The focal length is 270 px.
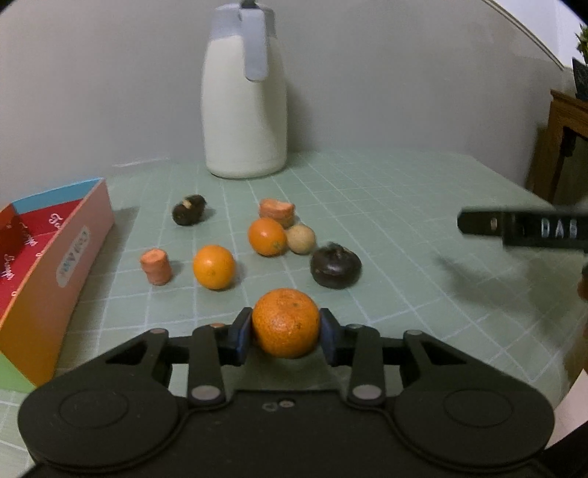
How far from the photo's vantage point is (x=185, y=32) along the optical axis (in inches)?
13.93

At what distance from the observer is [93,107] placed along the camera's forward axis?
14.71 inches

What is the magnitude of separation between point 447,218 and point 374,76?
0.379 metres

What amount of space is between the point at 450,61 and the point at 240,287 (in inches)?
28.82

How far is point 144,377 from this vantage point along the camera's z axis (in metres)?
0.061

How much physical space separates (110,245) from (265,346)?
0.224m

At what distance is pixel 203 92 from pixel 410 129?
480 mm

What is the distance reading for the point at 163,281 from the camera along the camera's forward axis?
20.0 cm

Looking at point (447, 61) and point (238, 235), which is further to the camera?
point (447, 61)

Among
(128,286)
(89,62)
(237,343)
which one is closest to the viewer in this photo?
(237,343)

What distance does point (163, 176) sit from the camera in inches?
16.33

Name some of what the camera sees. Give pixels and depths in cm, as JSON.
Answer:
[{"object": "carrot chunk", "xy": [156, 266], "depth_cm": 19.2}, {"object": "tangerine", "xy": [286, 323], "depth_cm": 12.0}, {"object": "multicoloured cardboard box", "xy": [74, 250], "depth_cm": 17.9}, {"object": "green gridded table", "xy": [386, 205], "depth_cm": 32.3}, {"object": "pale round longan-like fruit", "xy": [300, 239], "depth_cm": 22.4}]

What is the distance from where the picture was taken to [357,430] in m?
0.048

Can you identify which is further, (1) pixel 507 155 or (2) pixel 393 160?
(1) pixel 507 155

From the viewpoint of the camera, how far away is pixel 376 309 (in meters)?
0.183

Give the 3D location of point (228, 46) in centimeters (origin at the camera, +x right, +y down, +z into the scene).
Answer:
(-7.9, -26.5, 27.9)

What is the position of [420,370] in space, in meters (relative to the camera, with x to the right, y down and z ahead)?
(0.039, 0.036, 0.068)

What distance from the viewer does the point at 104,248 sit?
0.242m
